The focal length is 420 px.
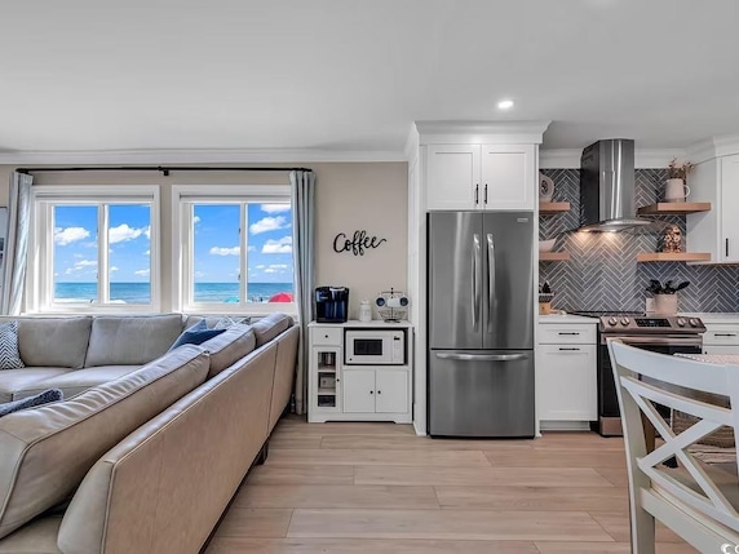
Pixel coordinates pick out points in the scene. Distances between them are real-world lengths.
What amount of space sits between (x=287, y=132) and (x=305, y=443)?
2.52 metres

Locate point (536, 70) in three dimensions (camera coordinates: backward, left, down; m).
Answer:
(-2.52, -0.98, -1.22)

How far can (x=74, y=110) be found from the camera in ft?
9.81

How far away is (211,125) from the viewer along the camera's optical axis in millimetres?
3355

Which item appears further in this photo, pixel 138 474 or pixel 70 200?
pixel 70 200

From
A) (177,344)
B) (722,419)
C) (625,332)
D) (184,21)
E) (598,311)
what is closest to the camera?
(722,419)

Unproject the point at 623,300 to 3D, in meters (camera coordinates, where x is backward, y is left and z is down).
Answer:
(-4.09, -2.40, 0.22)

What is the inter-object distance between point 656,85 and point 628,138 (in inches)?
42.3

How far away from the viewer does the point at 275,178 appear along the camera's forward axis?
4.09 metres

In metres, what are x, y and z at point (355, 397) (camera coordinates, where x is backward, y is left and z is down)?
(-3.61, 0.12, 1.04)

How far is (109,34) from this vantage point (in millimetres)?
2072

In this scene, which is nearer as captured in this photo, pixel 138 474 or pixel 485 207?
pixel 138 474

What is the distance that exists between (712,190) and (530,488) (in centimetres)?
316

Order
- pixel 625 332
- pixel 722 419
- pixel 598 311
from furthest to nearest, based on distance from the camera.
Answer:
pixel 598 311, pixel 625 332, pixel 722 419

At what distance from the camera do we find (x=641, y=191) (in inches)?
162

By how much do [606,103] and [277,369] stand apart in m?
2.97

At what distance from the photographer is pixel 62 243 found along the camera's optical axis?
4.16 m

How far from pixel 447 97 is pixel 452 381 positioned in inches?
82.3

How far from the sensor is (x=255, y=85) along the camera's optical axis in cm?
267

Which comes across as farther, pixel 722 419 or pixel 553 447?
pixel 553 447

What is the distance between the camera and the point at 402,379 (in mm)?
3614

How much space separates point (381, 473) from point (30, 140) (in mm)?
4026

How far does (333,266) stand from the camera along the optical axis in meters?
4.09
